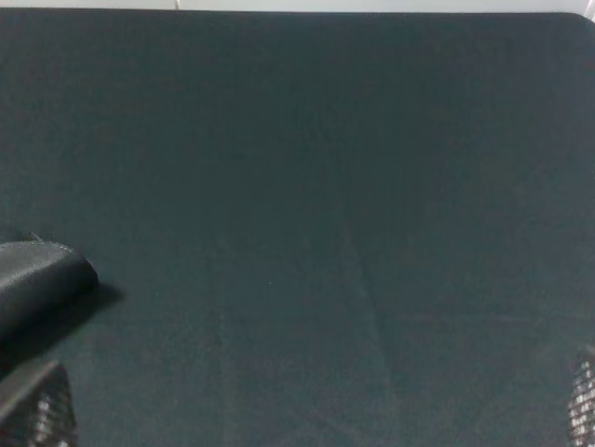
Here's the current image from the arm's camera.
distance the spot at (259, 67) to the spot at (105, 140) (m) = 0.16
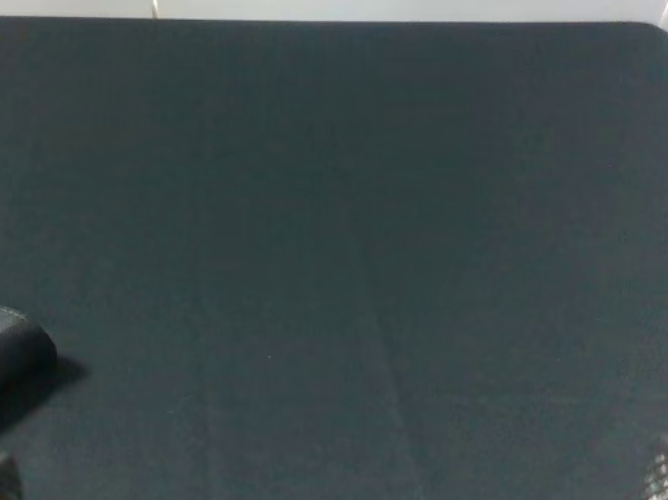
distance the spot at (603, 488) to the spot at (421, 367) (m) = 0.10
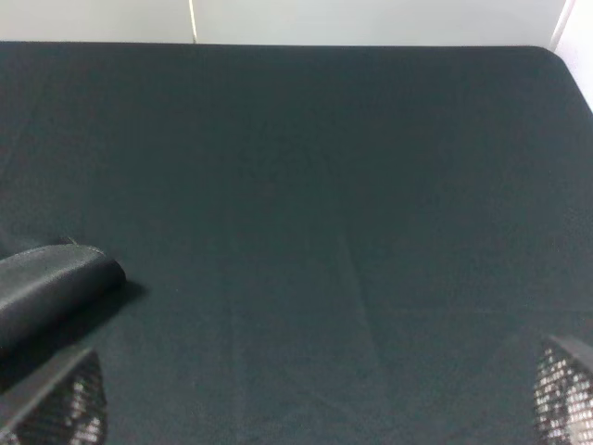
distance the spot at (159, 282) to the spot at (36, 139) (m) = 0.21
